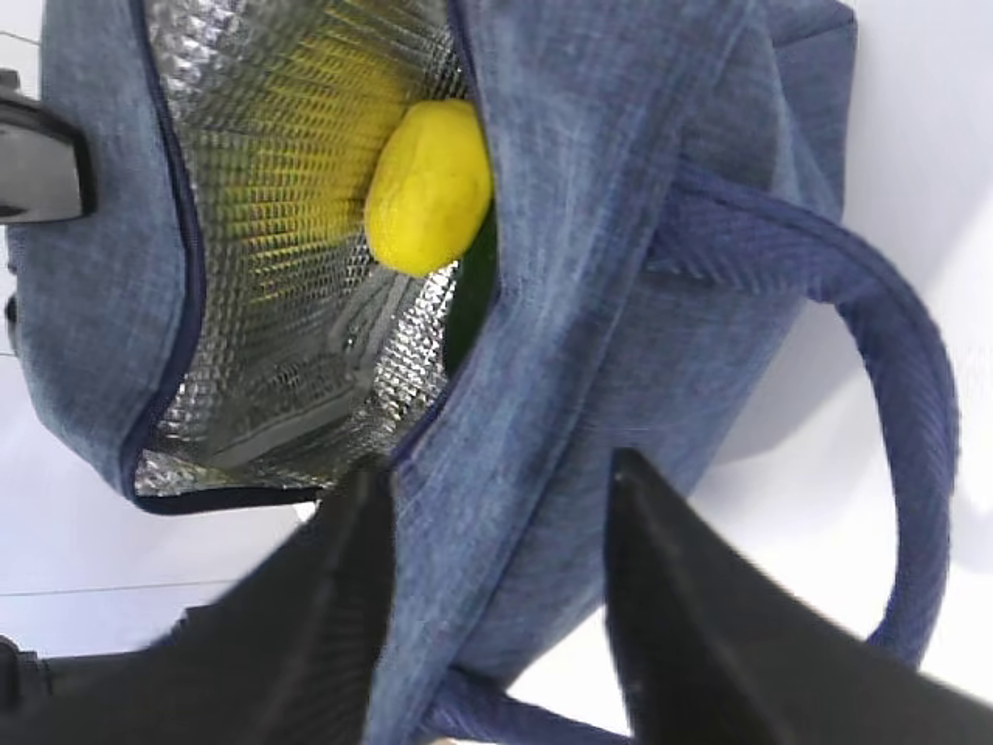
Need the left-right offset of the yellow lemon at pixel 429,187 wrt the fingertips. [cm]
left by 2.0 centimeters
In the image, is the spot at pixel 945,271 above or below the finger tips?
above
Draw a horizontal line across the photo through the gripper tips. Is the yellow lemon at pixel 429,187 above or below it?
above
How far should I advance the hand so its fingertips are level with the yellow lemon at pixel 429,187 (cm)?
~18.3 centimeters
